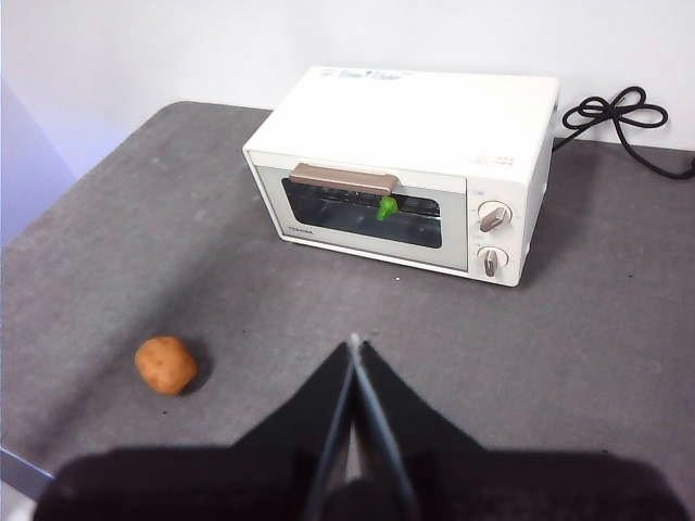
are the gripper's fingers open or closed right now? closed, tips together
I want to know how far the spot near (x=384, y=206) is from the camera. Measure in inches. 24.6
Depth estimate for the potato near (x=166, y=363), please. Measure in inches. 24.2
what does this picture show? a gripper points at a dark grey table with a white toshiba toaster oven, a coiled black cord behind it, and a lumpy orange-brown object off to the left.
How far is the point at (x=280, y=141) to the point at (x=518, y=415) in inches? 17.2
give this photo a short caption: white toaster oven on a grey table
